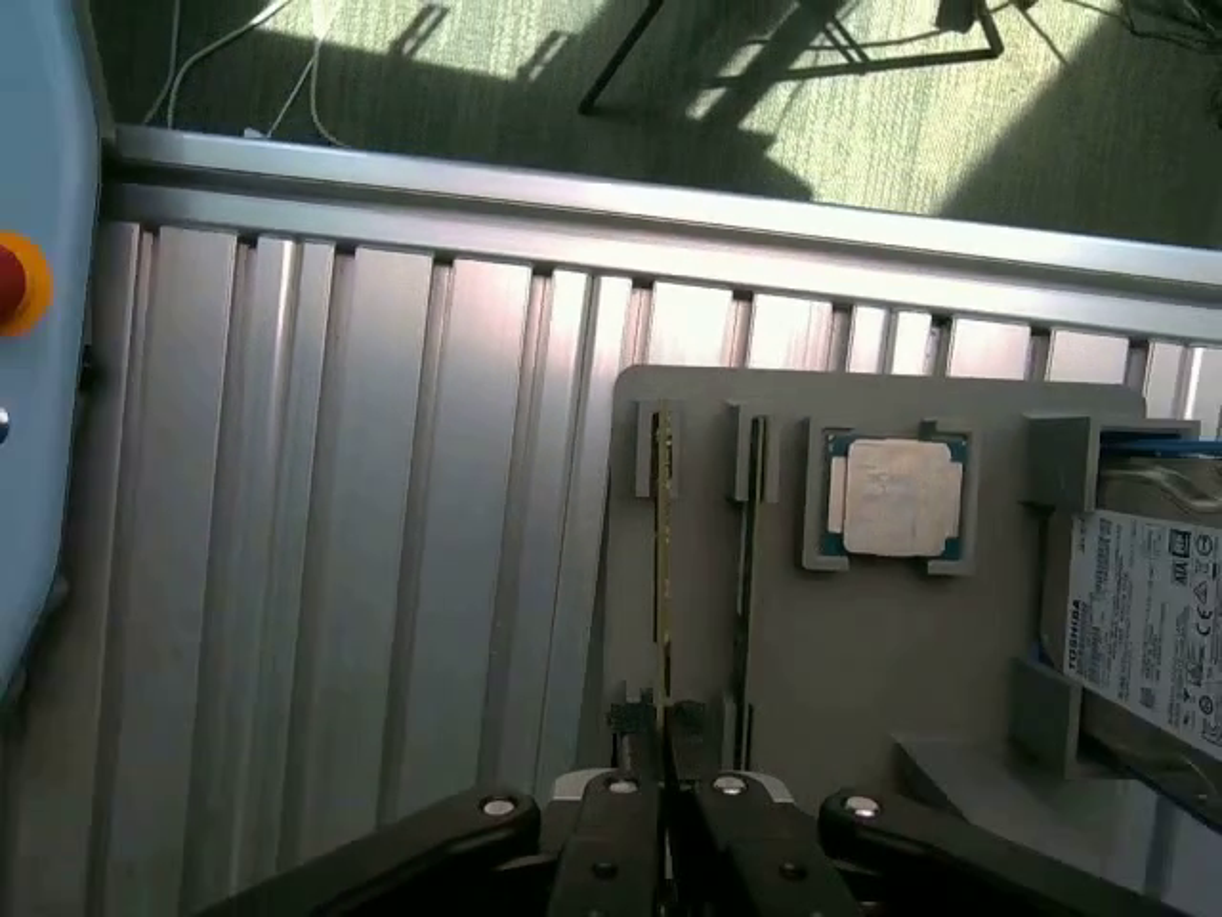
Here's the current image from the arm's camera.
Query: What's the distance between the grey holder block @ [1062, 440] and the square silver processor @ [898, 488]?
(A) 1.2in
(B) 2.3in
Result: B
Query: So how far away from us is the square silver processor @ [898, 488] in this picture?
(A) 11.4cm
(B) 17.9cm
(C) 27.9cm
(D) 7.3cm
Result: C
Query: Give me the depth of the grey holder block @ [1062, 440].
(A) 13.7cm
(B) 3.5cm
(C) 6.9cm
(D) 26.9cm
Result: D
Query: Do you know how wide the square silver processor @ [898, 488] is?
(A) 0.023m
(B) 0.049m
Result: B
